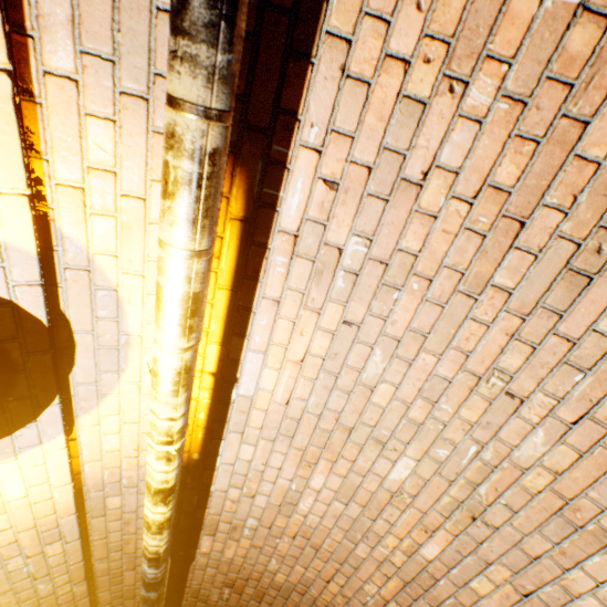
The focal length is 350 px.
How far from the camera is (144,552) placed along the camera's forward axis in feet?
6.15

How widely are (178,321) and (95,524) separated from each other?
7.17ft

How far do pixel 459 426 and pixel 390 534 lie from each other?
0.97 m

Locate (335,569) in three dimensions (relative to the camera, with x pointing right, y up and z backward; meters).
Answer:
(0.23, -1.92, -2.48)

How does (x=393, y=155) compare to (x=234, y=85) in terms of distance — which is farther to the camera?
(x=393, y=155)

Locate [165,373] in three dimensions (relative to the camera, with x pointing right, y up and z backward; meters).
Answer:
(-0.45, -0.23, -1.16)

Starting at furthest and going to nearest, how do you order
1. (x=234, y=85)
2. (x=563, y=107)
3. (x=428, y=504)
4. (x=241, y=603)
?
(x=241, y=603)
(x=428, y=504)
(x=563, y=107)
(x=234, y=85)

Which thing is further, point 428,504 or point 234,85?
point 428,504

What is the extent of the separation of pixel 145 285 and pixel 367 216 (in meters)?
0.93

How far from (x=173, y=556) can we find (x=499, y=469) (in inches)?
105

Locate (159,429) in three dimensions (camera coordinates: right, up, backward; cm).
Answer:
(-53, -46, -130)

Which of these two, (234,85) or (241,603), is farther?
(241,603)

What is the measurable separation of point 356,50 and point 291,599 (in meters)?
3.75

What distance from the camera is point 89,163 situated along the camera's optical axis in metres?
1.18

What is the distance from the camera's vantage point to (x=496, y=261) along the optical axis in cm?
127

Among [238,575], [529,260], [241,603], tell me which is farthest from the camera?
[241,603]

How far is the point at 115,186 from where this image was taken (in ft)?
4.06

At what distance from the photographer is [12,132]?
0.99 m

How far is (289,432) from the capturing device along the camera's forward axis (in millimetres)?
1982

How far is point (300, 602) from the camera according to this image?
2874 mm

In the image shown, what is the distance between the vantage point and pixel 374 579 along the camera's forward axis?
2309mm

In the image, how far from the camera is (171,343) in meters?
1.08

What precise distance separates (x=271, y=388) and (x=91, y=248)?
102cm
